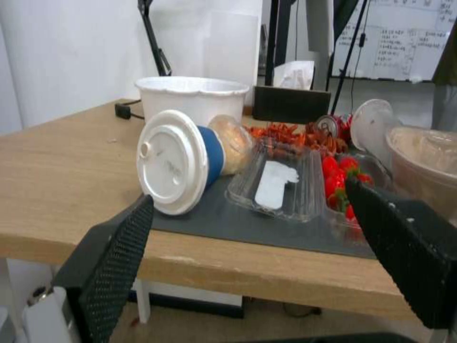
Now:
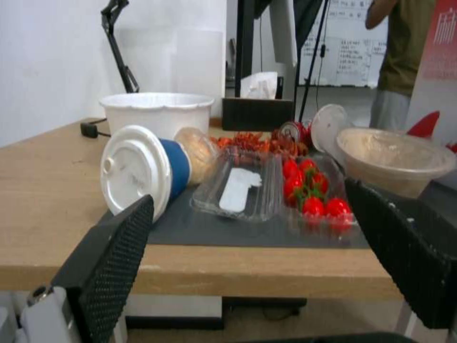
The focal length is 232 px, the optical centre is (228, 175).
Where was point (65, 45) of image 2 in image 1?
[102, 27]
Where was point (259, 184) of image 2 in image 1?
[296, 180]
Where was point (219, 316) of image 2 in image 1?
[239, 305]
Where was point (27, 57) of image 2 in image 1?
[68, 37]
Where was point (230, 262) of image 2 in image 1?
[267, 262]
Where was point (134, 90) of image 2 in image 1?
[167, 73]
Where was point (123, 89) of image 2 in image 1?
[156, 72]
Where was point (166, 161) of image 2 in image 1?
[203, 149]
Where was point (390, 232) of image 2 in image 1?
on the gripper
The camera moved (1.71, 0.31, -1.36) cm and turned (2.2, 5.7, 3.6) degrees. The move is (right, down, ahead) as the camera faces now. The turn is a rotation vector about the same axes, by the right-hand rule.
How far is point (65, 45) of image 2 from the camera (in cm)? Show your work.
Same point in image 1: (102, 27)
Lens distortion: small, but non-square pixels can throw off triangulation
Estimated depth ≈ 75.1 cm
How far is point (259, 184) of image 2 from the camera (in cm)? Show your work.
Same point in image 1: (296, 180)
Lens distortion: small
Without the rotation = (296, 180) rotated by (-2.2, -5.7, -3.6) degrees = (272, 185)
Disparity in x = 272 - 259 = 13 px
Pixels from centre = 272 - 228 = 44 px
Depth = (focal length * move right - pixels from centre * move ahead) / disparity = (232 * 1.71 - 44 * (-1.36)) / 13 = (396.72 - (-59.84)) / 13 = 456.56 / 13 = 35.1 cm
